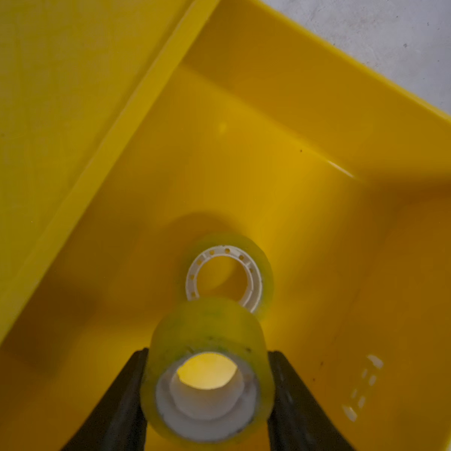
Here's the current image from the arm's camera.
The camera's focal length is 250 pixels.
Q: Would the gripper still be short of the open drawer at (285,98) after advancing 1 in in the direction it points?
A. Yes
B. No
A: A
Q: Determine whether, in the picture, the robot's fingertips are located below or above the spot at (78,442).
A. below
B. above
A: B
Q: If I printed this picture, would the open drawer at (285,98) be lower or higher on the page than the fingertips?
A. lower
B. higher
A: B
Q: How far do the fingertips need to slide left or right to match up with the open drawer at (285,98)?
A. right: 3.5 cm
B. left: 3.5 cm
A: A
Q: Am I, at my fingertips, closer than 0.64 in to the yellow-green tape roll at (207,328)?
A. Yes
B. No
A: B
